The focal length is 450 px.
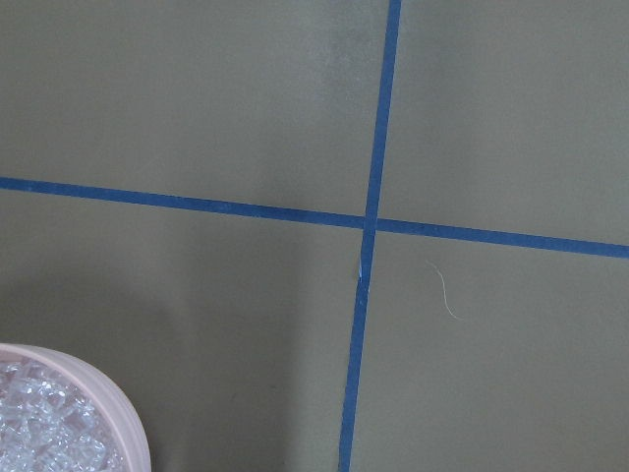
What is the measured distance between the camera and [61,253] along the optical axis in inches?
15.05

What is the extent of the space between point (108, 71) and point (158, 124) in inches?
2.60

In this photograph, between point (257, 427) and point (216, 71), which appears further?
point (216, 71)

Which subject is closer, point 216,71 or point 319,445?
point 319,445

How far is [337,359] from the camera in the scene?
0.366 meters

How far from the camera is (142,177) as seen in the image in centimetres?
38.5

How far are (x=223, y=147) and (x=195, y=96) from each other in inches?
2.02

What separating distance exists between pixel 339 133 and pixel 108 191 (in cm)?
20.1

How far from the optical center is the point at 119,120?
389mm

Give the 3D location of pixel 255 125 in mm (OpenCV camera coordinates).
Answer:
(-51, -92, 384)

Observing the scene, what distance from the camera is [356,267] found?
1.216 feet

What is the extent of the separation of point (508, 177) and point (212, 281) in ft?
0.843

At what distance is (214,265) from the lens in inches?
14.81

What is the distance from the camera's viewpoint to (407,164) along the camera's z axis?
1.231 feet

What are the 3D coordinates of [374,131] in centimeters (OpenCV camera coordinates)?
(4.9, -8.6, 37.9)

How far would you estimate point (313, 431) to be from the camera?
362 millimetres

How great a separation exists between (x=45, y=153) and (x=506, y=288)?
1.319ft

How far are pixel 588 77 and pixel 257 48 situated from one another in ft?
0.906

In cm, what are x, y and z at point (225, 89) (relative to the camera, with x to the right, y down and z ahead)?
(-7.7, -12.3, 38.7)

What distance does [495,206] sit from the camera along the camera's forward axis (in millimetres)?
369

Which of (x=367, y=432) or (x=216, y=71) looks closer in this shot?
(x=367, y=432)
